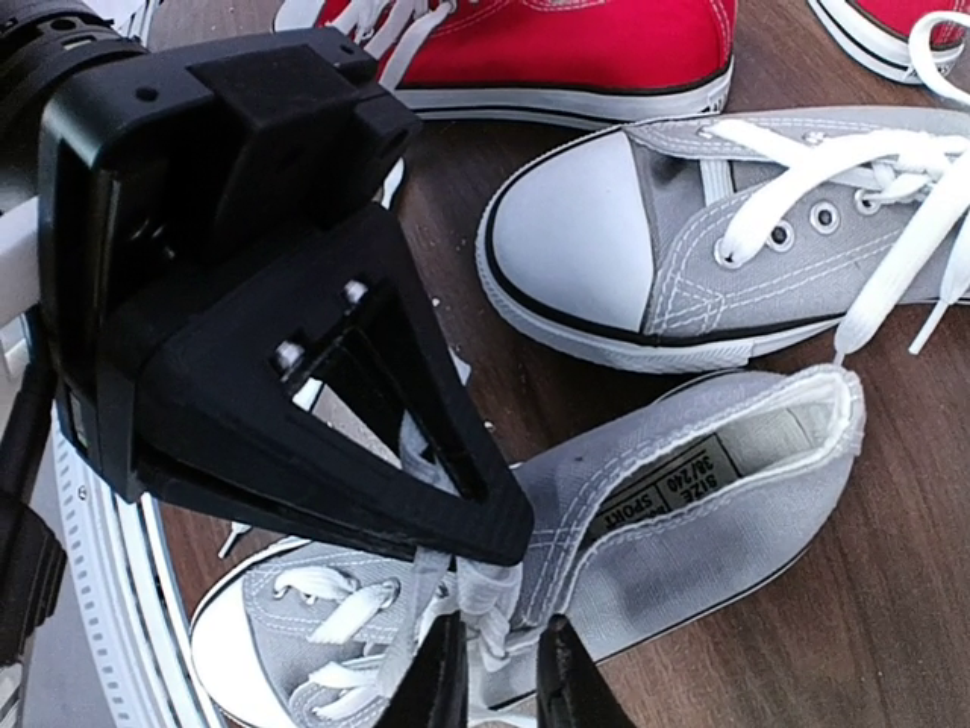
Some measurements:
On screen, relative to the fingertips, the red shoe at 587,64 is higher.
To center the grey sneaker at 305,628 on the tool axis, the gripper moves 6 centimeters to the left and 4 centimeters down.
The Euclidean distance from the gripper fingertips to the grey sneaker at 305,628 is 8 centimeters.
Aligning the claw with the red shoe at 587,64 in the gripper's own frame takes 3 centimeters to the right and 12 centimeters up.
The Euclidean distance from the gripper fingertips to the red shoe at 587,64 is 18 centimeters.
